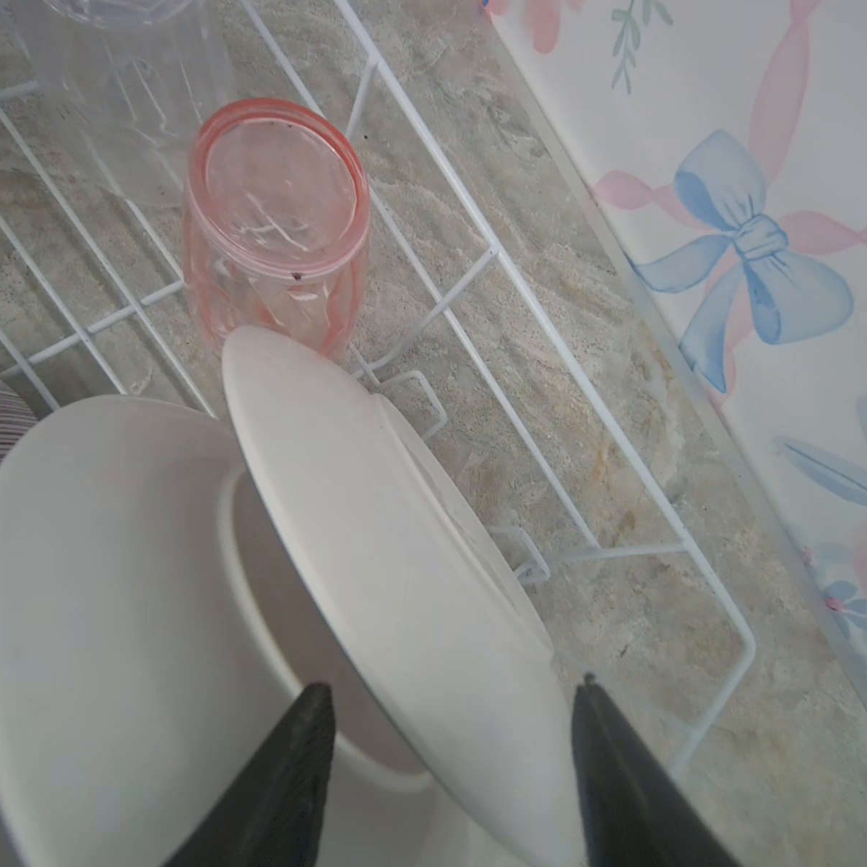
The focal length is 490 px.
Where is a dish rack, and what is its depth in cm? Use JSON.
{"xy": [540, 561], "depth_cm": 31.2}
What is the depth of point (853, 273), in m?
0.29
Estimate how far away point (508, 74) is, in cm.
36.7
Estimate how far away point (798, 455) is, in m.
0.38
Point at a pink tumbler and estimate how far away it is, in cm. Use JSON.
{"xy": [256, 254], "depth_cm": 16.9}
